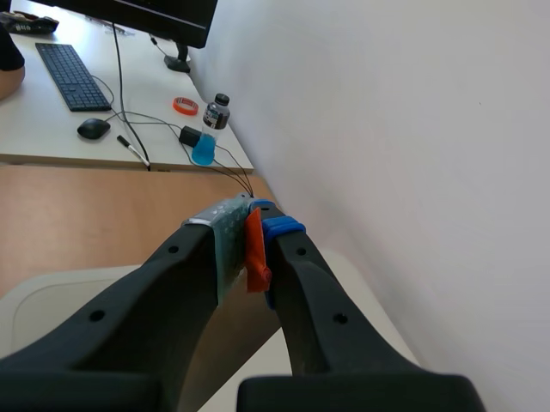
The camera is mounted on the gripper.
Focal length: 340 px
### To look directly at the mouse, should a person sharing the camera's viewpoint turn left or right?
left

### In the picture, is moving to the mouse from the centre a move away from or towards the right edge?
away from

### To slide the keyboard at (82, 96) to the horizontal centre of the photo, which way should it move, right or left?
right

